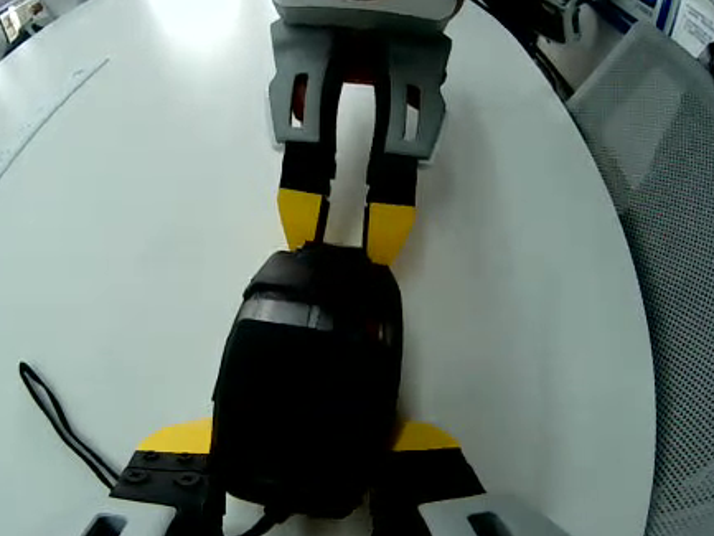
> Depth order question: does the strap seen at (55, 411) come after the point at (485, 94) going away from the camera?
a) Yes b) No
b
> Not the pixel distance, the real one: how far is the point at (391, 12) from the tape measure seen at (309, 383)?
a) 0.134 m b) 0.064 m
a
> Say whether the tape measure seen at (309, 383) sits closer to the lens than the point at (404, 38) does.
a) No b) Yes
b
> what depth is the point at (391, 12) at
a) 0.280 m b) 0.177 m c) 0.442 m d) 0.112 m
d
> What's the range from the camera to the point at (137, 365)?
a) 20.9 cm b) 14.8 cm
b
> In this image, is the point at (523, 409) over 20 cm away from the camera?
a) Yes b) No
b
